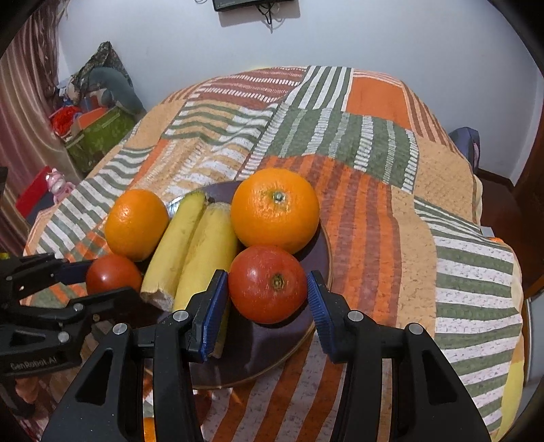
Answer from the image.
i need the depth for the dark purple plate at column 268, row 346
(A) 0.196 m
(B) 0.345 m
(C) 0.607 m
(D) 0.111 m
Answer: D
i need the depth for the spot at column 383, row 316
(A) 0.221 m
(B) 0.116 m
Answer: B
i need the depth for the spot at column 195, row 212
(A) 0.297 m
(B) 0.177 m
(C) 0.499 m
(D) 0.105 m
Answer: B
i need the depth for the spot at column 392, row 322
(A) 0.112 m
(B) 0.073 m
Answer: A
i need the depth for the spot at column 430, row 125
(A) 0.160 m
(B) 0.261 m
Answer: B
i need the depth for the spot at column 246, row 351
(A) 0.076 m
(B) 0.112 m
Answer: B
